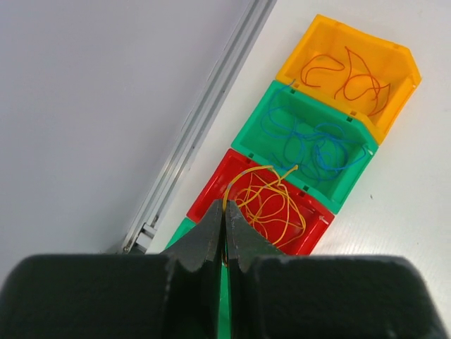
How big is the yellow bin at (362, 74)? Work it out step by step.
Physical size: about 18.2 cm
Opposite edges: (302, 39), (404, 103)
Size in the image = sqrt((404 - 302)^2 + (103 - 39)^2) = 120 px
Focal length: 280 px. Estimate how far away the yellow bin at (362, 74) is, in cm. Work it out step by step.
Distance = focal length * physical size / size in the image = 280 * 18.2 / 120 = 42.5 cm
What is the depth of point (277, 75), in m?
0.415
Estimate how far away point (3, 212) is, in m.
0.321
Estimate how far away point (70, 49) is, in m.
0.305
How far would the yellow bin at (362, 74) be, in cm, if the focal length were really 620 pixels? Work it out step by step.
Distance = focal length * physical size / size in the image = 620 * 18.2 / 120 = 94.0 cm
